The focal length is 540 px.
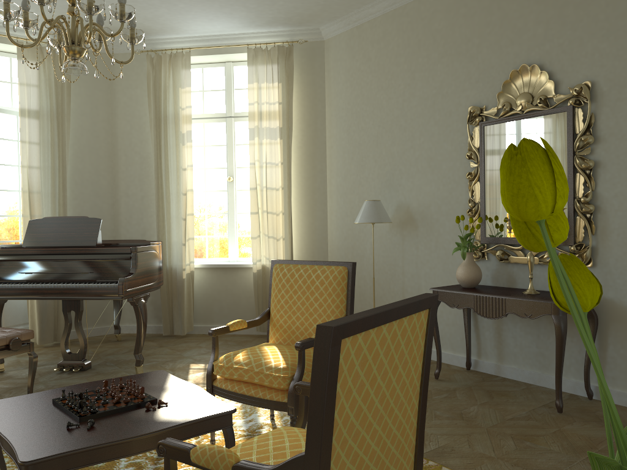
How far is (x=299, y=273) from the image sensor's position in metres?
3.51

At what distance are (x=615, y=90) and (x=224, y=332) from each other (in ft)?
10.4

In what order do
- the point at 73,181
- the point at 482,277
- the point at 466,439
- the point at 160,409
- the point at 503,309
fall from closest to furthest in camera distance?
the point at 160,409 < the point at 466,439 < the point at 503,309 < the point at 482,277 < the point at 73,181

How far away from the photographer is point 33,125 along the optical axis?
6.09m

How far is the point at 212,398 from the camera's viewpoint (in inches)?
103

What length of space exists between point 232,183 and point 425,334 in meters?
5.38

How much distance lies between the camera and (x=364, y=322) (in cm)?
139

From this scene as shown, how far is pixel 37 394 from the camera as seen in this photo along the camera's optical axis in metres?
2.73

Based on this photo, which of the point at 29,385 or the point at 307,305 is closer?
the point at 307,305

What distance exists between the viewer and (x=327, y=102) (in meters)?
6.40

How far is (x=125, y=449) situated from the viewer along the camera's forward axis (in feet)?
7.07

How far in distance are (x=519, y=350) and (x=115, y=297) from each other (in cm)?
339

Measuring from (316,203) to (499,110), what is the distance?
99.2 inches

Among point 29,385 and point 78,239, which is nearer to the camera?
point 29,385

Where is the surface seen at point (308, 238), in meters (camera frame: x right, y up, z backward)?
(-0.06, -0.05, -6.48)

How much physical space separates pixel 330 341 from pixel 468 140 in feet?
12.9

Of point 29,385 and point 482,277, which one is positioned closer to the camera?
point 29,385

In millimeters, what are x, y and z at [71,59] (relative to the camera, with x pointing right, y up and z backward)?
(-1188, 863, -2670)

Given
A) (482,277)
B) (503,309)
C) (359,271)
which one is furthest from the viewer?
(359,271)

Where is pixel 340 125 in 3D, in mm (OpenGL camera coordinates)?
(305, 1260, -6225)

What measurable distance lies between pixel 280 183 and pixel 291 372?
146 inches

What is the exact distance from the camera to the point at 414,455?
71.8 inches

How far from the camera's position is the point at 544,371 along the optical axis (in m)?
4.33
